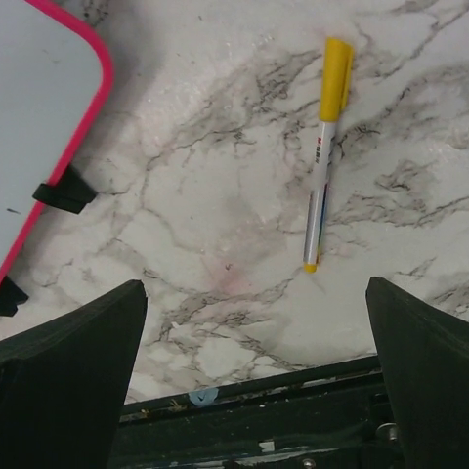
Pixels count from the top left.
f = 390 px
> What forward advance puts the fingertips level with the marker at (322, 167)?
3.8 in
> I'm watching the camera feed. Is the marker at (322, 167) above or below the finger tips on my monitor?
above
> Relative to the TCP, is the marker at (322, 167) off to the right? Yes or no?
yes
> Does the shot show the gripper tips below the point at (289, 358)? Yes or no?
no
